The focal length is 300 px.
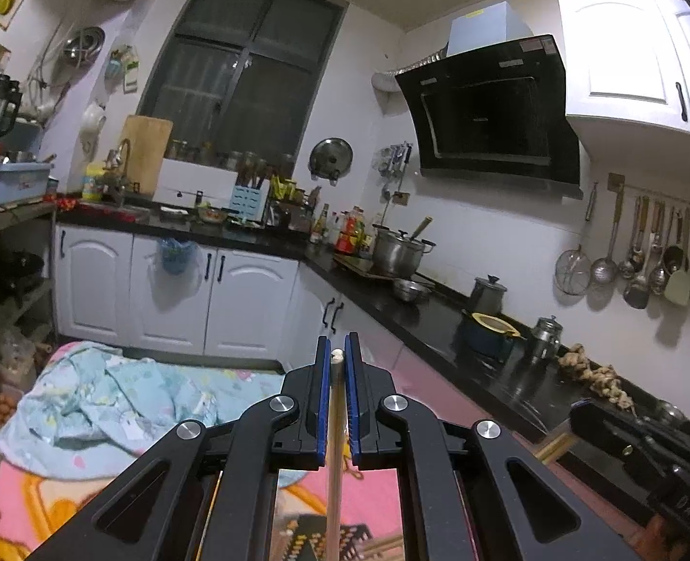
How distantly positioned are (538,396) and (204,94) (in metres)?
2.26

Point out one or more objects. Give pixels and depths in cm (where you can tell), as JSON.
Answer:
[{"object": "light blue cloth", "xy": [107, 393], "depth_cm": 36.0}, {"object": "perforated utensil holder", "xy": [313, 535]}, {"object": "black L-shaped counter", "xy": [430, 315]}, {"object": "thin rod-like utensil", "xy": [335, 461], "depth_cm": 11.4}]

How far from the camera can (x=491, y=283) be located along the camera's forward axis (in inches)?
40.32

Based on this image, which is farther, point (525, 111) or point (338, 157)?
point (338, 157)

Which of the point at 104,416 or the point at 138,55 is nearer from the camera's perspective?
the point at 104,416

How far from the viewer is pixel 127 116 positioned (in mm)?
1204

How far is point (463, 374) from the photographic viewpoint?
0.57m

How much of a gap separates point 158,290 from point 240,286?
399 millimetres

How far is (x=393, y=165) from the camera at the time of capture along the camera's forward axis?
5.878 feet

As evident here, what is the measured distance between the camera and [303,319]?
1363 millimetres

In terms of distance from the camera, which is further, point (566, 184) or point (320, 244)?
point (320, 244)

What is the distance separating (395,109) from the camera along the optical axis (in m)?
1.87

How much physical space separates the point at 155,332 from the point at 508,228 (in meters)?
1.69

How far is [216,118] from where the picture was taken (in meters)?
1.61

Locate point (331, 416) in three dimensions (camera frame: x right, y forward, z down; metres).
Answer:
(-0.005, 0.111, 0.055)

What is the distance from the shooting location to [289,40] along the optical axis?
5.222 ft

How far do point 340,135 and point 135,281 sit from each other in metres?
1.57

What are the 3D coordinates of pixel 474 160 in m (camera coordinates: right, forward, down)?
(0.574, 1.149, -0.524)
